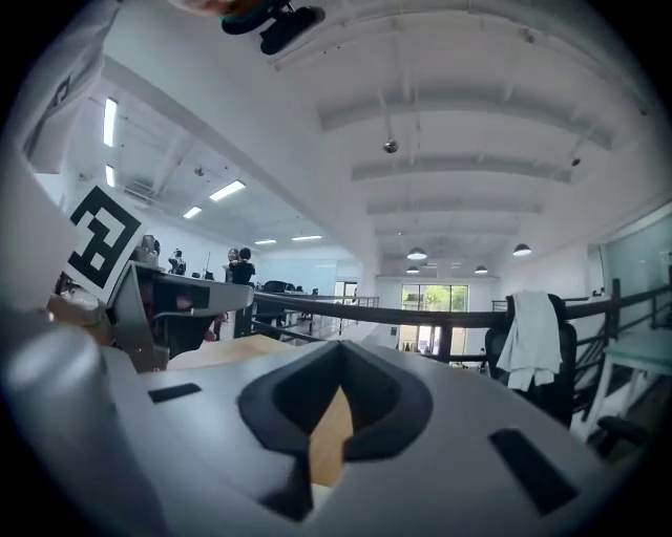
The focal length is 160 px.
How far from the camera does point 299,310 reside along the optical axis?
3.234 ft

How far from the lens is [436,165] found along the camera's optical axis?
2.520 meters

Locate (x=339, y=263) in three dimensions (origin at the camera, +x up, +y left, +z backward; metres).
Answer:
(-0.006, 0.030, -5.645)

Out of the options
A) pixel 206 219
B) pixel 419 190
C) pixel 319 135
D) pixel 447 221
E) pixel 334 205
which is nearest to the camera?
pixel 319 135

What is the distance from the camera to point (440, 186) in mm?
3076

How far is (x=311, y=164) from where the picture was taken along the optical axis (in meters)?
1.974

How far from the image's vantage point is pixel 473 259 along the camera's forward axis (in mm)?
4793

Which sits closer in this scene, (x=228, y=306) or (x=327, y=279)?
(x=228, y=306)

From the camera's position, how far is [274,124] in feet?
4.144

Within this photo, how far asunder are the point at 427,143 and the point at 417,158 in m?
0.414

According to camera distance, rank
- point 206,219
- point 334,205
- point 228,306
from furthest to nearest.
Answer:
1. point 206,219
2. point 334,205
3. point 228,306

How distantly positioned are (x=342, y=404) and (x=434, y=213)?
4.769 m

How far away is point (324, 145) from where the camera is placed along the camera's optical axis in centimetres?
221.1

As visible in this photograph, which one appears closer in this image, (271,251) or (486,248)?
(486,248)

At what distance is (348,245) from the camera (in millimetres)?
3637

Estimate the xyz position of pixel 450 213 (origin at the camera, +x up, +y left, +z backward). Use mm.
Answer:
(1385, -3042, -3751)

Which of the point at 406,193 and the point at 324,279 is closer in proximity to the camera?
the point at 406,193

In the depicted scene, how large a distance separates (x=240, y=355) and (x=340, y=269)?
5.021 meters

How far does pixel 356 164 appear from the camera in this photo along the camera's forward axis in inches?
117.12

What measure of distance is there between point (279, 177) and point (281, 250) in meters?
5.096

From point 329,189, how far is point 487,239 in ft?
17.990

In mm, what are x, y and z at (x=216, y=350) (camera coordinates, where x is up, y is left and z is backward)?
(-403, 570, -566)

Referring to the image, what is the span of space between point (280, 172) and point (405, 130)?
209.8cm
